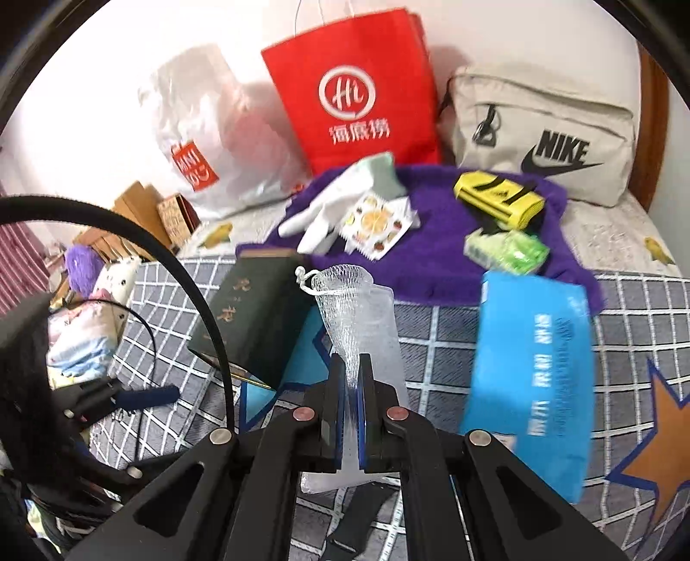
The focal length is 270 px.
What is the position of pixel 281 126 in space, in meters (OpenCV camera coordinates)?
(-0.131, -0.318, 0.422)

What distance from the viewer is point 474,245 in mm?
232

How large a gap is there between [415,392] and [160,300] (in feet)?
1.35

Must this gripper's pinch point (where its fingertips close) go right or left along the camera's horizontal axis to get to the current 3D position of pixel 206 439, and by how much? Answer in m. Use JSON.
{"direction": "left", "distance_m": 0.043}

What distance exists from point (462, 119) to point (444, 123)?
0.121ft

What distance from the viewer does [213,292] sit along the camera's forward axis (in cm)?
32.5

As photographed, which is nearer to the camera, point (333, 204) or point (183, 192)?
point (333, 204)

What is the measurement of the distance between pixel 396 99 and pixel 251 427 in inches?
16.49

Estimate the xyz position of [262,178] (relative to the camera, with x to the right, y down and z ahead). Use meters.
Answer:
(-0.150, -0.195, 0.404)

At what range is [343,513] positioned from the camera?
0.14 metres

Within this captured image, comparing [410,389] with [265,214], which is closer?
[410,389]

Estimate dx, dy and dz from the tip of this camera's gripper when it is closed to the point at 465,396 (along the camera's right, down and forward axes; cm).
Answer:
(8.7, 4.2, 5.0)

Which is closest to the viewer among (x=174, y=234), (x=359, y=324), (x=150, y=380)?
(x=359, y=324)

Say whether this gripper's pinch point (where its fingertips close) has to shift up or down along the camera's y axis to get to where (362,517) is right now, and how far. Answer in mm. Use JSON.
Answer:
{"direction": "down", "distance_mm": 119}

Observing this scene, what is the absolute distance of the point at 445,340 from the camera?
0.21 meters

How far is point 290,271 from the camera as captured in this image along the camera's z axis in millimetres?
237

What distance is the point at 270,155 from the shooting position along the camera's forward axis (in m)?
0.39

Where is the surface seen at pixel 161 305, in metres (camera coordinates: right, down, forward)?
(-0.307, 0.020, 0.352)

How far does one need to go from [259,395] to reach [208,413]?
62mm

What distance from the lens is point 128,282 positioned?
865mm

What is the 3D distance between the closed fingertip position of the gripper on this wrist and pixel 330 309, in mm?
31

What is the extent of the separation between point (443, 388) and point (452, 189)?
0.881 feet

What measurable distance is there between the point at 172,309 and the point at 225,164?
0.797 feet

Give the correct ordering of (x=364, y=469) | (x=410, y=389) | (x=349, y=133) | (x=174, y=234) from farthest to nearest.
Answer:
(x=174, y=234) > (x=349, y=133) > (x=410, y=389) > (x=364, y=469)

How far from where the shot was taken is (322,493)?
15.2 centimetres

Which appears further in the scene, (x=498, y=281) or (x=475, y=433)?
(x=498, y=281)

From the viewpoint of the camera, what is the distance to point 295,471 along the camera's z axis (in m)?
0.06
